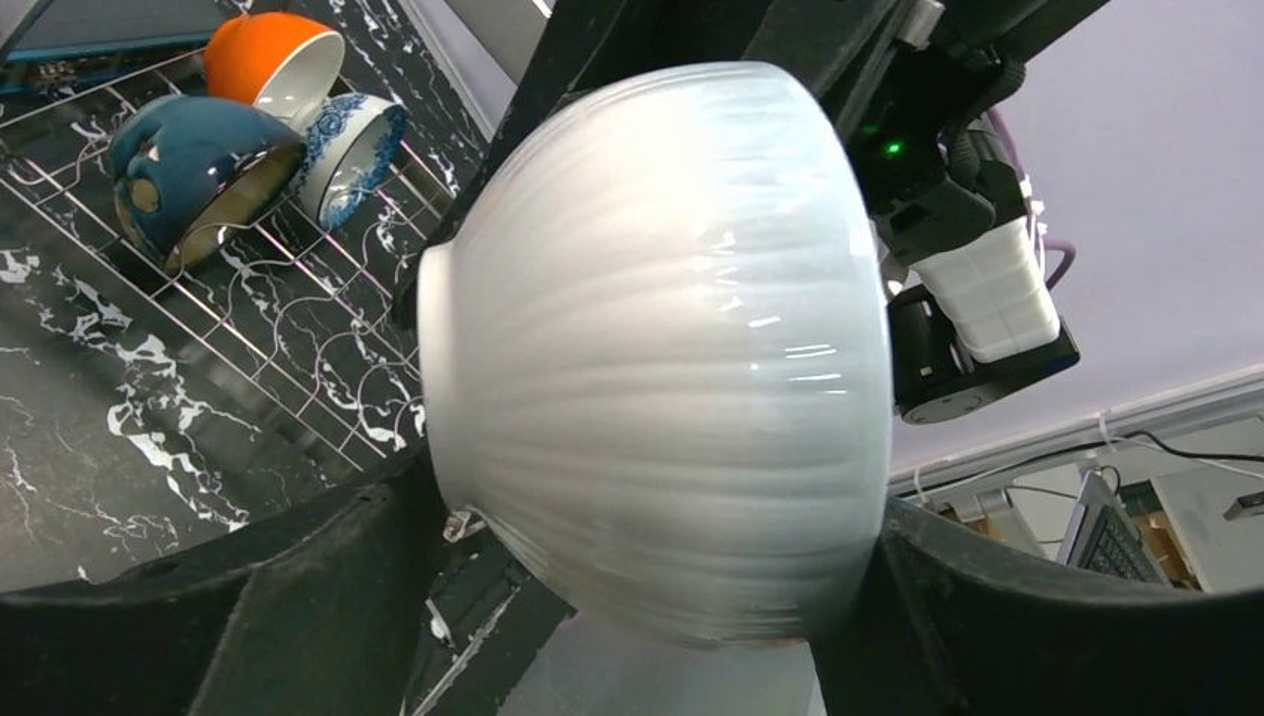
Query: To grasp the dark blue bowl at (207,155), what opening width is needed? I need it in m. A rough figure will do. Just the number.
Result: 0.10
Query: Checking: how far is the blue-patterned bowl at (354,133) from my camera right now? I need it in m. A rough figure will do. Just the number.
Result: 0.47
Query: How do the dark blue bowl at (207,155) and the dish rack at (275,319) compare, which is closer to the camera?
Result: dark blue bowl
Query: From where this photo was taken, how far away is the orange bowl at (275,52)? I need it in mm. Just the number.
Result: 443
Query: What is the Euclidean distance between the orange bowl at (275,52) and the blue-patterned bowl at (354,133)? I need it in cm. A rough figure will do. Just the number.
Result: 7
